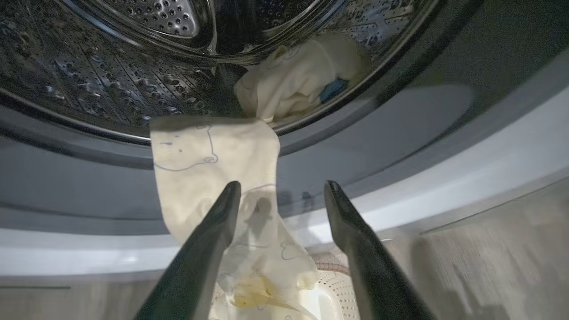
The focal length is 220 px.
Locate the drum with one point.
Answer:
(111,79)

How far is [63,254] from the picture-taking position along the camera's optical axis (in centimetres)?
19.3

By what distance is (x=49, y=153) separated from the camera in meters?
0.150

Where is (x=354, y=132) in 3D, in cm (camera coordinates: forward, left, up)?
(17.7, -5.8, 1.9)

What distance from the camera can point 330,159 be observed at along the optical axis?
0.611ft

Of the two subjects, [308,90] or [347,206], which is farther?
[308,90]

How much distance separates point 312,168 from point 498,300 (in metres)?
0.602

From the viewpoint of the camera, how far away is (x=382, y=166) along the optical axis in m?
0.153

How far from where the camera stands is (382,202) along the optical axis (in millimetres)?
179

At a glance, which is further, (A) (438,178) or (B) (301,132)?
(B) (301,132)

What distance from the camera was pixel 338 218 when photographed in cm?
8.1

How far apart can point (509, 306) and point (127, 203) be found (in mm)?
741

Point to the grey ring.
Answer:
(66,186)

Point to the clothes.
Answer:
[208,156]

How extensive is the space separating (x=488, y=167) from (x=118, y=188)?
0.267m

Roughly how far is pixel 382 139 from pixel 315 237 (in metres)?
0.152

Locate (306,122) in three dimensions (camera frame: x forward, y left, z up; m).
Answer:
(0.213, -0.023, 0.032)

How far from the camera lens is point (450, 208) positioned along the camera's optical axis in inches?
7.09

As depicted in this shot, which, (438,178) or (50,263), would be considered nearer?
(438,178)

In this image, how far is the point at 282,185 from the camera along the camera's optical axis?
0.198 meters
